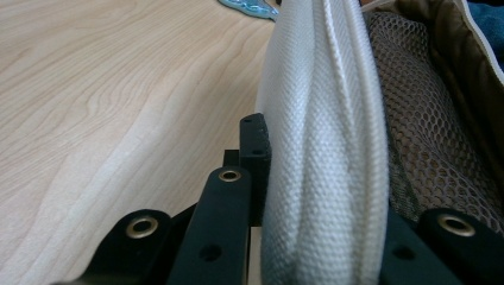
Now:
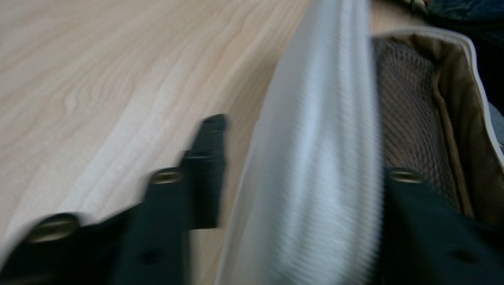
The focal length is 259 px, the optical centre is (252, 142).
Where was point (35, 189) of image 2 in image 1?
[62, 176]
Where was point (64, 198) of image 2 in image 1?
[87, 185]
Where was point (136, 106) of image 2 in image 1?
[149, 111]
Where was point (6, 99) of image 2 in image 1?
[37, 98]
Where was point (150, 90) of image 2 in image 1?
[161, 99]
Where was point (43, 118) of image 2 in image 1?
[69, 116]
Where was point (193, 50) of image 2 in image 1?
[198, 67]
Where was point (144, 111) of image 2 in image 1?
[156, 116]
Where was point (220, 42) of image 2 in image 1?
[222, 61]
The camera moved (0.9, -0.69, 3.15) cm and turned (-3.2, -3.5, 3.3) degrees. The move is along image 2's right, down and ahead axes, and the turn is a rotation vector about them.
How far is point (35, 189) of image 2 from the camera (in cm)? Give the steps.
Same point in image 1: (62, 176)
Lens distortion: small
Without the rotation = (62, 176) rotated by (3.2, 3.5, -3.3) degrees = (88, 170)
Parallax in x = 88 - 35 = 53 px
Pixels from centre = 88 - 252 = -164 px
Depth = (focal length * move right - pixels from centre * move ahead) / parallax = (259 * 0.9 - (-164) * 3.15) / 53 = (233.1 - (-516.6)) / 53 = 749.7 / 53 = 14.1 cm
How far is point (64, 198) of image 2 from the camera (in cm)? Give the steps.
Same point in image 1: (87, 185)
Lens distortion: small
Without the rotation = (87, 185) rotated by (3.2, 3.5, -3.3) degrees = (112, 178)
Parallax in x = 112 - 64 = 48 px
Pixels from centre = 112 - 252 = -140 px
Depth = (focal length * move right - pixels from centre * move ahead) / parallax = (259 * 0.9 - (-140) * 3.15) / 48 = (233.1 - (-441)) / 48 = 674.1 / 48 = 14.0 cm
